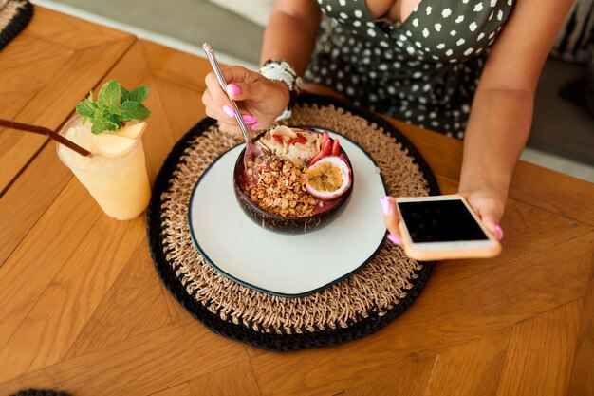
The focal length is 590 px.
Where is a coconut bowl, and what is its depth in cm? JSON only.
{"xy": [286, 220], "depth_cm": 68.4}
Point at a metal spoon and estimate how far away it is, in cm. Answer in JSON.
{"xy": [238, 117], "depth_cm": 75.8}
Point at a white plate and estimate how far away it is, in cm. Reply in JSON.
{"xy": [287, 250], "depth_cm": 72.7}
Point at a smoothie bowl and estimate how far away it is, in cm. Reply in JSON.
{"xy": [294, 180], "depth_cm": 71.6}
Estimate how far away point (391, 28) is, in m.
0.93
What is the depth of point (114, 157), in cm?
69.0
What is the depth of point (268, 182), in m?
0.71
